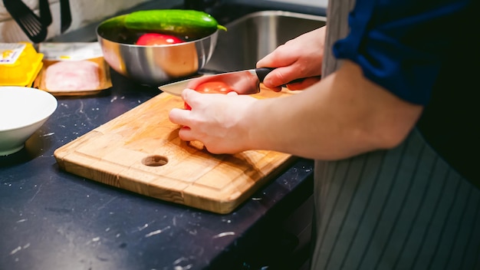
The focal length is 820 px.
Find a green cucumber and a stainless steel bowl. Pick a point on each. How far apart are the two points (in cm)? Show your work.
Green cucumber: at (173, 22), depth ≈ 177.1 cm
Stainless steel bowl: at (153, 56), depth ≈ 167.7 cm
Gap across the image ≈ 8.8 cm
Depth gap = 177.1 - 167.7 = 9.4 cm
Straight-line distance = √(gap across the image² + depth gap²) = √(8.8² + 9.4²) = 12.9 cm
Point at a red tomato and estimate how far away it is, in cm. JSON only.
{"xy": [212, 89], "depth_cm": 155.8}
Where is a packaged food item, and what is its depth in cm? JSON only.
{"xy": [73, 69], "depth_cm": 177.1}
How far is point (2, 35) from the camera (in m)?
1.841
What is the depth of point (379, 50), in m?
1.132
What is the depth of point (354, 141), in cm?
120.7
